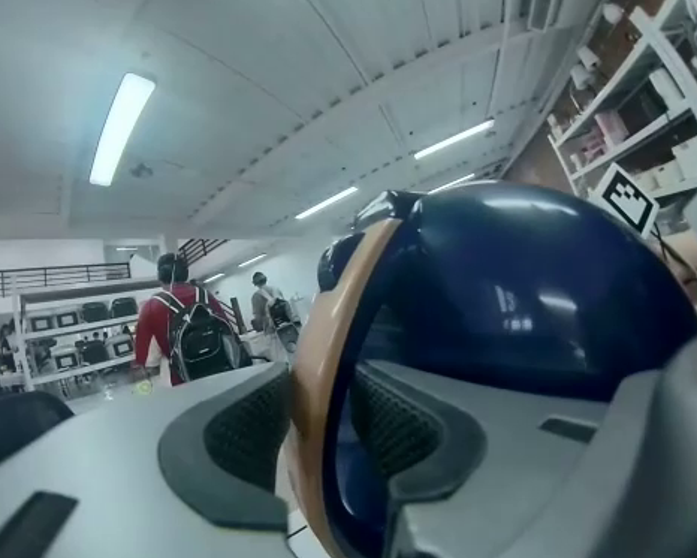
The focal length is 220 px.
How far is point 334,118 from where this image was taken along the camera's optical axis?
6.417ft

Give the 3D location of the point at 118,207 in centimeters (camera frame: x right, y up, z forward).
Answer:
(-289.4, 85.2, 190.5)

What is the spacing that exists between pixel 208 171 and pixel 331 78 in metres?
1.723

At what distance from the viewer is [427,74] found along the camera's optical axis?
61.49 inches

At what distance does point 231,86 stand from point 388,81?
1.423m

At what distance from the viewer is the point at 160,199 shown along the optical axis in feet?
7.304

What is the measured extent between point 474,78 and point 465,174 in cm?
326.1

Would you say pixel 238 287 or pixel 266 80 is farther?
pixel 238 287

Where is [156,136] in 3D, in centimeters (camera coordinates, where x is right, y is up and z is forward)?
(-167.0, 123.2, 131.7)

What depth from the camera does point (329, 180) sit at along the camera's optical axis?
3.602m

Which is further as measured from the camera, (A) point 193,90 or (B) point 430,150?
(B) point 430,150

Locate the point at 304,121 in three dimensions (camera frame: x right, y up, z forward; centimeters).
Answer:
(-42.8, 164.0, 198.9)

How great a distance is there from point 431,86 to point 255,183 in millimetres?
2438

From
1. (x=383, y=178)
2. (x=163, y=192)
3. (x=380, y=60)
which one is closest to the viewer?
(x=380, y=60)

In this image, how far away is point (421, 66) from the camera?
1.529 metres

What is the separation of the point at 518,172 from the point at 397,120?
4105mm

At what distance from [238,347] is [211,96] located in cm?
188.0

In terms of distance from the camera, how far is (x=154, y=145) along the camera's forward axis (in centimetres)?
140.0

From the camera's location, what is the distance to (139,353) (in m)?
0.908

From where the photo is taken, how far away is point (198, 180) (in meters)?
2.235

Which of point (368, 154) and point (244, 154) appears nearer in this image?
point (244, 154)

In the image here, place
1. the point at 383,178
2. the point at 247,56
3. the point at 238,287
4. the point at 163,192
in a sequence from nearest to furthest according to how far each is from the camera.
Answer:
the point at 247,56 → the point at 163,192 → the point at 383,178 → the point at 238,287

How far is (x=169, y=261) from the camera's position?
1.088 metres
